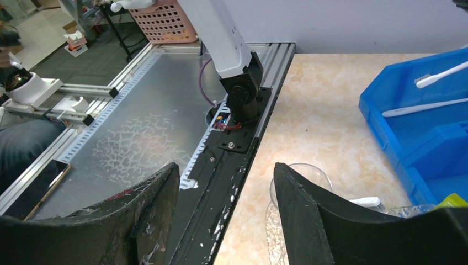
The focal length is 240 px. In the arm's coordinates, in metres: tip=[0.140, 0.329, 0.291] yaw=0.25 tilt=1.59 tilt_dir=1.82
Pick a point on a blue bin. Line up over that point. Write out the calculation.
Blue bin: pixel (421, 138)
Where the gripper would land: below the image
Gap right in the image ≈ 0.230 m
Gap up in the image ≈ 0.125 m
Image right, in the arm's axes = (cos(yaw), sin(yaw)) = (cos(0.25), sin(0.25)) = (0.969, 0.247)
Image up, in the arm's axes = (-sin(yaw), cos(yaw)) = (-0.247, 0.969)
Move = gap right × image right + gap up × image up = 0.230 × (0.969, 0.247) + 0.125 × (-0.247, 0.969) = (0.192, 0.178) m
Target = tip + move = (0.140, 0.329) + (0.192, 0.178) = (0.332, 0.507) m
Distance to move = √(0.192² + 0.178²) = 0.262 m
Already lined up (within 0.02 m)? 0.262 ≥ 0.02, so no
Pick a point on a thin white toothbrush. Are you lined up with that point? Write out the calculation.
Thin white toothbrush: pixel (427, 79)
Where the gripper would land: below the image
Gap right in the image ≈ 0.250 m
Gap up in the image ≈ 0.185 m
Image right, in the arm's axes = (cos(yaw), sin(yaw)) = (cos(0.25), sin(0.25)) = (0.969, 0.247)
Image up, in the arm's axes = (-sin(yaw), cos(yaw)) = (-0.247, 0.969)
Move = gap right × image right + gap up × image up = 0.250 × (0.969, 0.247) + 0.185 × (-0.247, 0.969) = (0.197, 0.241) m
Target = tip + move = (0.140, 0.329) + (0.197, 0.241) = (0.337, 0.570) m
Distance to move = √(0.197² + 0.241²) = 0.311 m
Lined up (within 0.02 m)? 0.311 ≥ 0.02, so no
